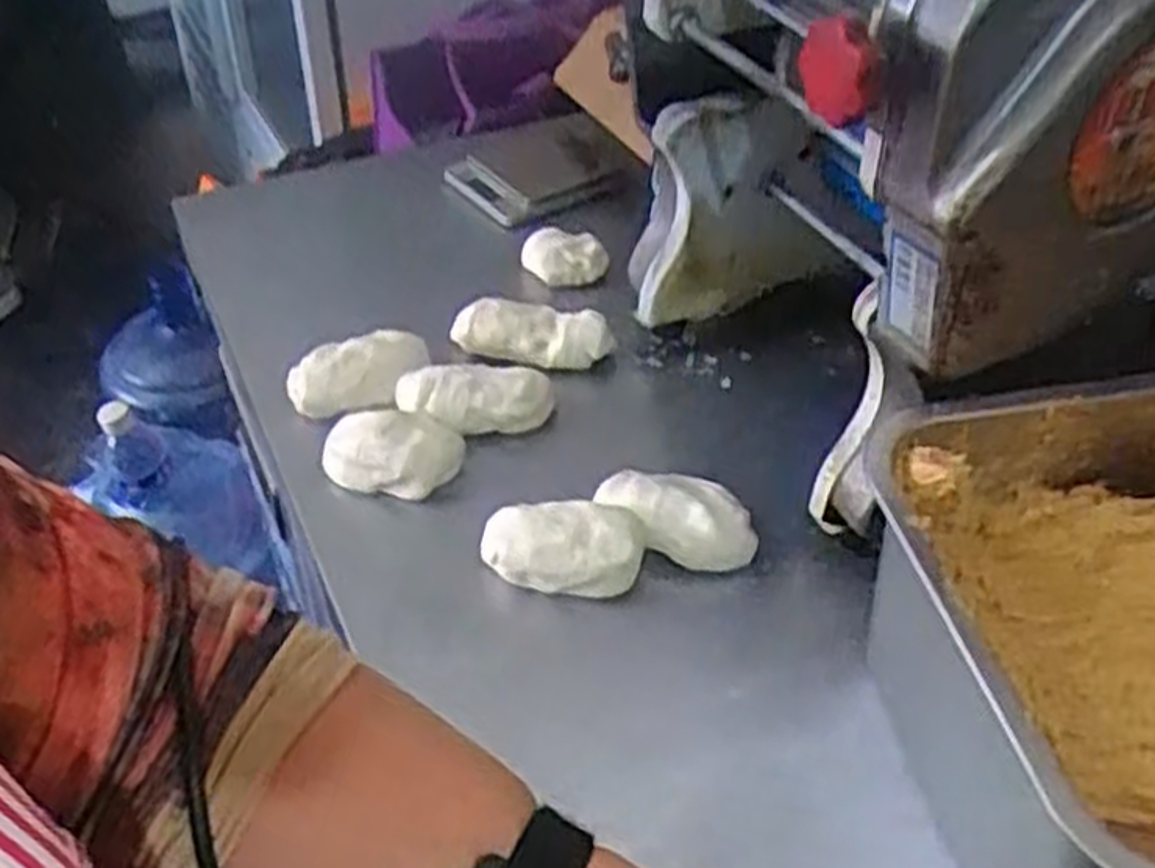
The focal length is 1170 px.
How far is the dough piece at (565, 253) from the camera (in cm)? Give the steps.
Opposite edges: (520, 257), (609, 257)
Real size ≈ 6.9 cm
Apparent size = 609 − 520 = 89 px
Distance from the camera = focal length × real size ÷ apparent size = 1170 × 6.9 ÷ 89 = 90.7 cm
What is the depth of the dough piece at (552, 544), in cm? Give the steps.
Opposite edges: (480, 540), (643, 557)
Real size ≈ 9.6 cm
Apparent size = √((643 − 480)² + (557 − 540)²) = 164 px
Distance from the camera = focal length × real size ÷ apparent size = 1170 × 9.6 ÷ 164 = 68.5 cm
